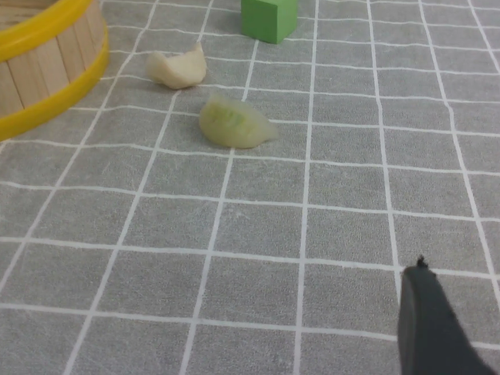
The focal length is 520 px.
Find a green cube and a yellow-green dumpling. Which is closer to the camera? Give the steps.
Green cube: at (269, 2), depth ≈ 42.5 cm
Yellow-green dumpling: at (236, 127), depth ≈ 33.2 cm
Depths: 33.2 < 42.5
Closer to the camera: yellow-green dumpling
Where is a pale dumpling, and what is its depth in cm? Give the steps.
Pixel: (178, 71)
Edges: (146, 74), (205, 62)
Size in the image = sqrt((205 - 146)^2 + (74 - 62)^2) = 60 px
True size ≈ 4.6 cm
Distance from the camera = focal length * true size / size in the image = 520 * 4.6 / 60 = 39.9 cm
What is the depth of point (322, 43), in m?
0.45
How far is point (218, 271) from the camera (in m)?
0.27
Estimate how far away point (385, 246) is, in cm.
28.2
